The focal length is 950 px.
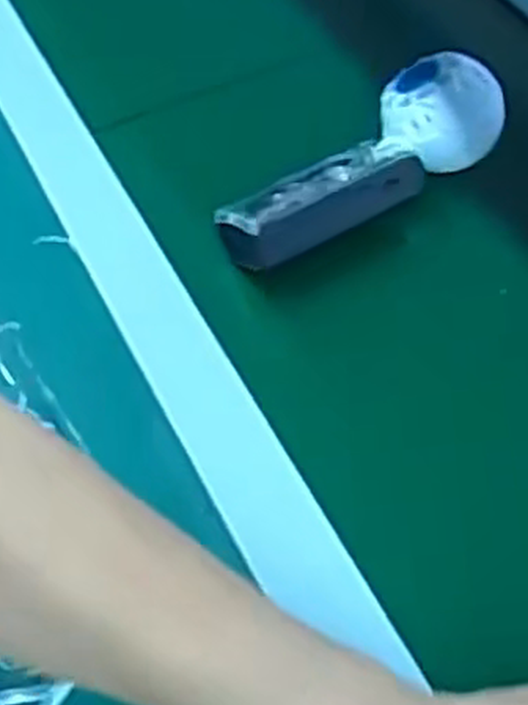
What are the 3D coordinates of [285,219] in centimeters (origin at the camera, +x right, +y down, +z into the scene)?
(1.0, -6.6, 46.7)

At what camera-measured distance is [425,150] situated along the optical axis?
0.498m

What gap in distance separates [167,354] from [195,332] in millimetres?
18

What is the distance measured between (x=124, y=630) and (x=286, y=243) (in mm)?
238

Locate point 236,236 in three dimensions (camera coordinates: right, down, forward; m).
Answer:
(-0.014, -0.058, 0.472)

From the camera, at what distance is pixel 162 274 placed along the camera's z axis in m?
0.483

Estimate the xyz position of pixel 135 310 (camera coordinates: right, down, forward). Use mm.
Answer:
(-64, -21, 472)

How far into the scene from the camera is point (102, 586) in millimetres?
265

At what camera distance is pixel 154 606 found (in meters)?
0.269

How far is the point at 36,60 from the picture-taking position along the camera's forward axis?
0.566 meters

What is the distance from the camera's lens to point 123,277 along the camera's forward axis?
1.582 feet

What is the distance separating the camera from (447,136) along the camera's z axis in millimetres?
490

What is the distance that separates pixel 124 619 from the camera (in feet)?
0.872

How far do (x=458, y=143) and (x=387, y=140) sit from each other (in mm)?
37

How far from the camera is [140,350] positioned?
46.4 cm
